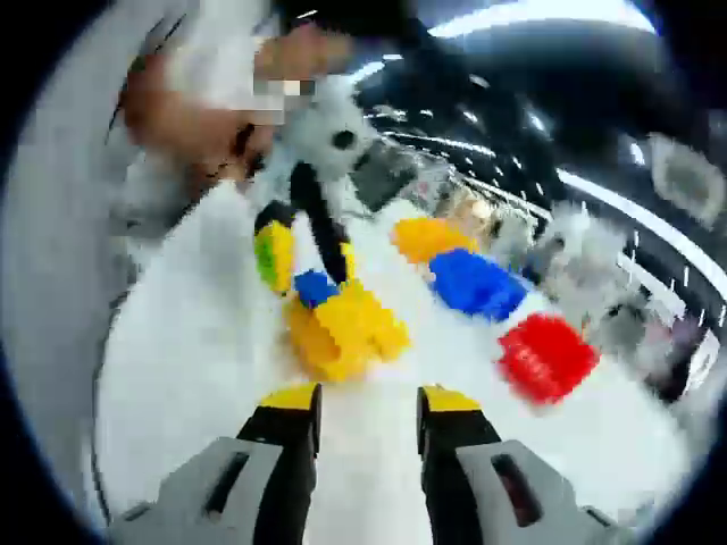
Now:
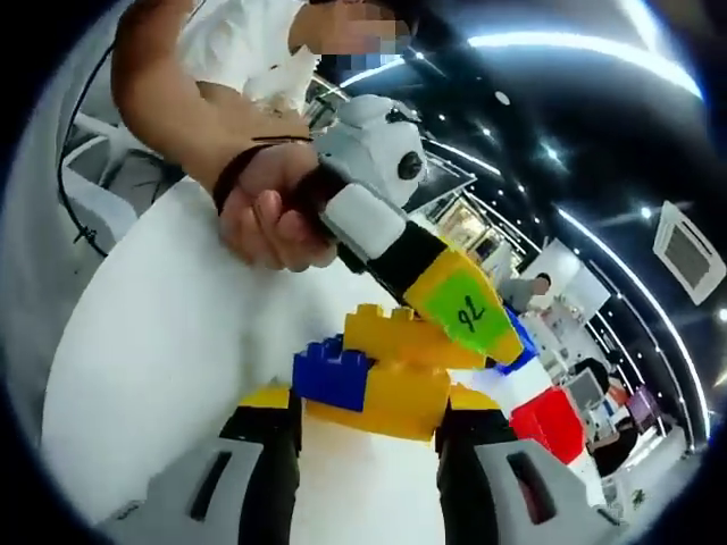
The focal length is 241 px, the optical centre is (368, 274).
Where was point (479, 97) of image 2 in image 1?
[457, 84]
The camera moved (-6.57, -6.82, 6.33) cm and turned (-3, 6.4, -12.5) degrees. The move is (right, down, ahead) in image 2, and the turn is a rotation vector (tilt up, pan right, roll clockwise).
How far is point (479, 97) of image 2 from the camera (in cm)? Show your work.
In image 1: (457, 84)
Lens distortion: too large to triangulate
Estimated depth ≈ 243.3 cm
